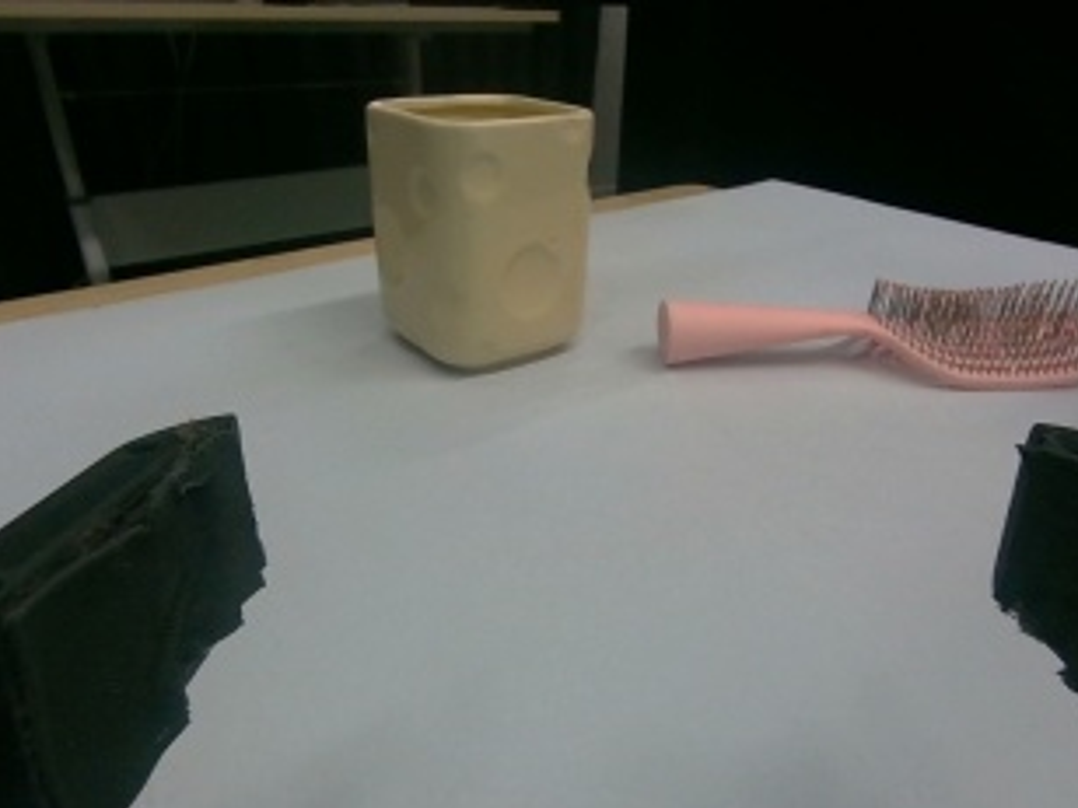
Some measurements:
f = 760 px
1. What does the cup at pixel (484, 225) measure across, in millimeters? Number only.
96
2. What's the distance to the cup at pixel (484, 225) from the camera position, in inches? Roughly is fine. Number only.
12
